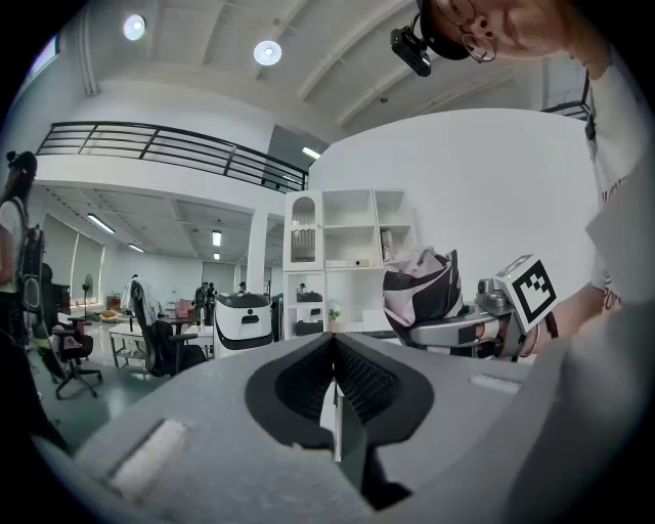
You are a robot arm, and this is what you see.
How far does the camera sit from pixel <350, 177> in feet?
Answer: 6.2 ft
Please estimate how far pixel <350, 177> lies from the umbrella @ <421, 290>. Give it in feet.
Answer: 6.7 ft
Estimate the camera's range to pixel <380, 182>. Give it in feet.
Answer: 4.9 ft
